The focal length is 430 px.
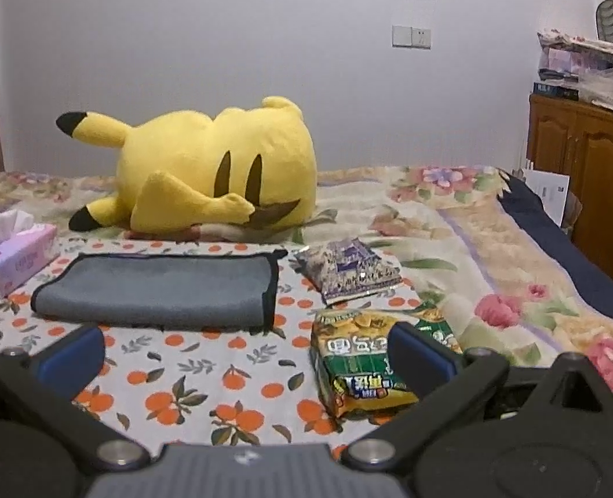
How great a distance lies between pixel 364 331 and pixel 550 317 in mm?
307

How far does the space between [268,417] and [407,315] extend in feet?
0.582

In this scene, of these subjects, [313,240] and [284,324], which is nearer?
[284,324]

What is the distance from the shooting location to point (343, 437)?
1.071 ft

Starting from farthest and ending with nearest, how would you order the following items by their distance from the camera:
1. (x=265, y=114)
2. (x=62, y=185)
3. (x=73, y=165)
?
(x=73, y=165)
(x=62, y=185)
(x=265, y=114)

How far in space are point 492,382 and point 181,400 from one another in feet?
1.085

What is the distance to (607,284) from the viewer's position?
23.79 inches

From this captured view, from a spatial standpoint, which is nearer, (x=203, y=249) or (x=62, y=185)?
(x=203, y=249)

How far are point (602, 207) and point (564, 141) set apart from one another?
1.192 ft

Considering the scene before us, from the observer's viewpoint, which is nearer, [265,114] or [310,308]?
[310,308]

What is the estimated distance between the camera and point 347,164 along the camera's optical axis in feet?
5.993

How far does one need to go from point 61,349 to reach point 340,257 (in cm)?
49.1

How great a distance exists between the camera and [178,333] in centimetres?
45.0

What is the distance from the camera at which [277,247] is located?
67.6 centimetres

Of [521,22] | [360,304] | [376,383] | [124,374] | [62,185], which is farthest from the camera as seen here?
[521,22]

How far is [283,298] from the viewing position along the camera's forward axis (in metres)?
0.537

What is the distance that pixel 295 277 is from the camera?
59.2 cm

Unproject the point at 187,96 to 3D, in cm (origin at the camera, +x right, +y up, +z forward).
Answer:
(-49.7, 64.9, 169.4)

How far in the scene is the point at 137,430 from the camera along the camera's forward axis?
1.029 feet

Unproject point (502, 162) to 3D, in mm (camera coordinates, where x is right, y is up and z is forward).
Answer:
(920, 383, 1818)

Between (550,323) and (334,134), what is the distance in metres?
1.405

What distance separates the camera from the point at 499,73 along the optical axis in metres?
1.657

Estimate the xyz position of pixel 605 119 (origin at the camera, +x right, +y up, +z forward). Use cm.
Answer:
(104.6, 41.4, 116.0)
